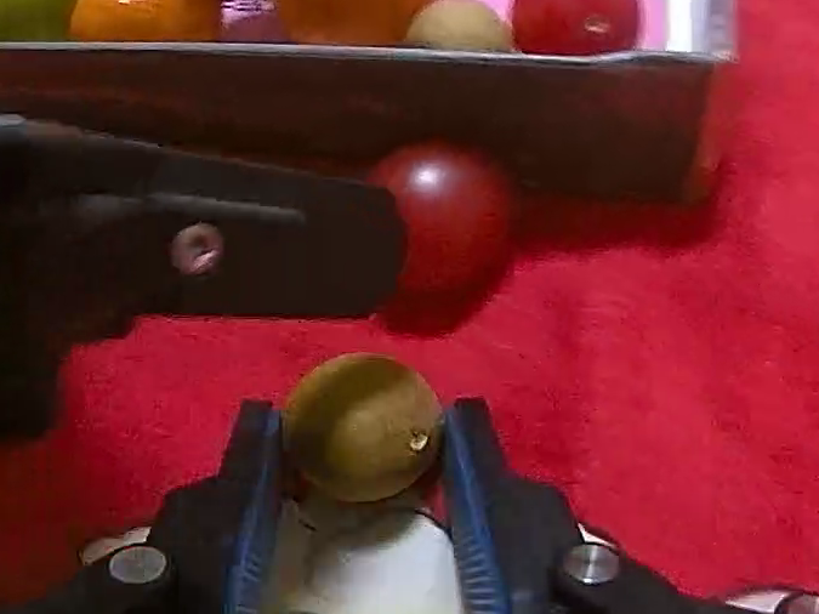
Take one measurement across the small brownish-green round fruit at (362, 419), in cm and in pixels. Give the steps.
True span ≈ 2.5 cm
Opposite edges: (362, 353), (362, 505)
Span in the image = 505 − 353 = 152 px
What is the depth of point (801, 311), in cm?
11.5
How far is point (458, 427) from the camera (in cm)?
10.8
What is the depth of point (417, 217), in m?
0.13
